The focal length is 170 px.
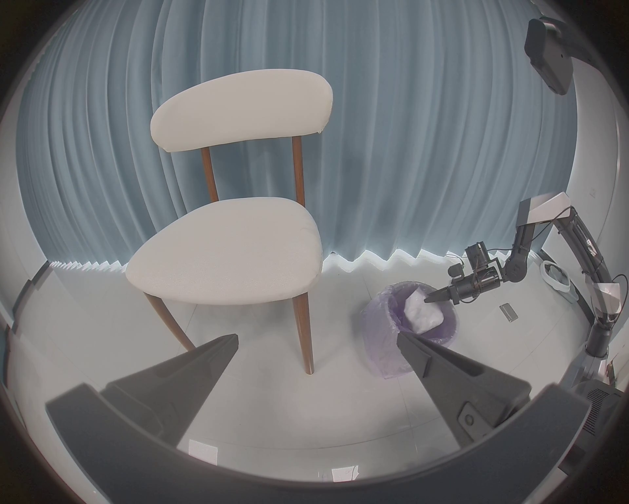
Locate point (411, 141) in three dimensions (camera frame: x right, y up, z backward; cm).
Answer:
(41.2, 47.4, -57.7)

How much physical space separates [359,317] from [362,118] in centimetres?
79.4

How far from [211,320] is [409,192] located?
109.2cm

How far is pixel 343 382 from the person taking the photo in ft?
1.58

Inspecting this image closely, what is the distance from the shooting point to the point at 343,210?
79.7 cm

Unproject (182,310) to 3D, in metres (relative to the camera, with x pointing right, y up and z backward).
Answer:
(-0.681, -0.295, -0.710)

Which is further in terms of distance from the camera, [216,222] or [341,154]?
[341,154]

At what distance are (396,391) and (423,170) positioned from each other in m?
0.87

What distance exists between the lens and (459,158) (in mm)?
574

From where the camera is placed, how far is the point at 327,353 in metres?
0.57

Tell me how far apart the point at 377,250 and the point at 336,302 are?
0.43m

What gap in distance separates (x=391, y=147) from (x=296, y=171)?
437 mm

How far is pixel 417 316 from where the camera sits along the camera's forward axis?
0.47 meters

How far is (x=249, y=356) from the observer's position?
56.2 centimetres

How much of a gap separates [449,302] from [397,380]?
0.32 m

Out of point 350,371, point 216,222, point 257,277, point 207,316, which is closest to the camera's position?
point 257,277

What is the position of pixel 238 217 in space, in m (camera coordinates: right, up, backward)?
(-0.196, 0.092, -0.408)

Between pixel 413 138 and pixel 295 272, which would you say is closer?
pixel 295 272

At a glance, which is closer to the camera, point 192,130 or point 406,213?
point 192,130

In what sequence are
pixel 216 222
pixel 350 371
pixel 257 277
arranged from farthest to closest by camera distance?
pixel 350 371 → pixel 216 222 → pixel 257 277

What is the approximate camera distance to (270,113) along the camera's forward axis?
32.7 cm

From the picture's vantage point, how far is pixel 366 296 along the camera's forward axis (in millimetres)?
778

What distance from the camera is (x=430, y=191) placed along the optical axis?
74.3 centimetres
